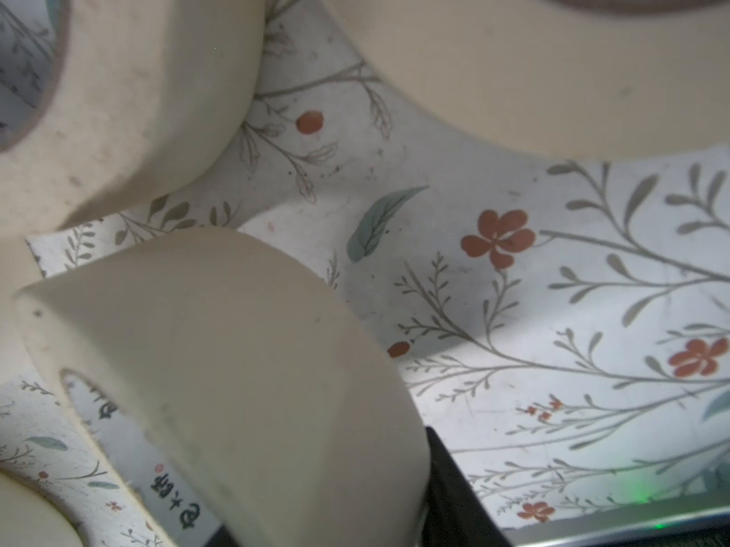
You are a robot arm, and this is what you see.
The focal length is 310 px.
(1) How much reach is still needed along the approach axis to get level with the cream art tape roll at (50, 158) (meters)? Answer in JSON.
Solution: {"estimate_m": 0.007}
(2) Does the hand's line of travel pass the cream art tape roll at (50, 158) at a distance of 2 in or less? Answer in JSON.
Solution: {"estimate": false}
